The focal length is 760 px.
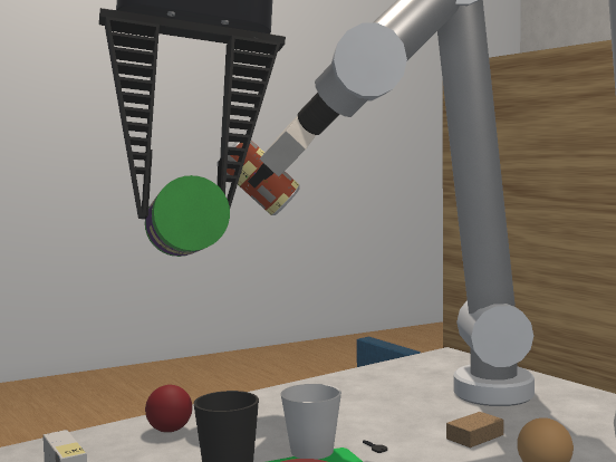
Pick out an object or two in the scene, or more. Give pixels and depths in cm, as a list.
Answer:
- ball (545,445): 90.2 cm
- cup (227,436): 87.9 cm
- bottle (188,215): 44.1 cm

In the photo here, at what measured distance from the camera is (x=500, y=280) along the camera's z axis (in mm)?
1184

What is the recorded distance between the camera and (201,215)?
1.454ft

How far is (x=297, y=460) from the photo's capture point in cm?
74.8

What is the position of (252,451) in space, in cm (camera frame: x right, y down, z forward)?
(-6.5, 26.0, 90.7)

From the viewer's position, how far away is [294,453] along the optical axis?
100.6 cm

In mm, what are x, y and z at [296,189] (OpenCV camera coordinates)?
(-18, -65, 1184)

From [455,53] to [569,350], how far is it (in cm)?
54.4

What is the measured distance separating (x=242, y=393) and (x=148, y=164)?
525 mm

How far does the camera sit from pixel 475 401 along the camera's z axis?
1.189 metres

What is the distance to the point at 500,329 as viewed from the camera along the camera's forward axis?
117.5cm

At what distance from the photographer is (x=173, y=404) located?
1081 millimetres

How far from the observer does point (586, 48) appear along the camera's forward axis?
1.221 metres
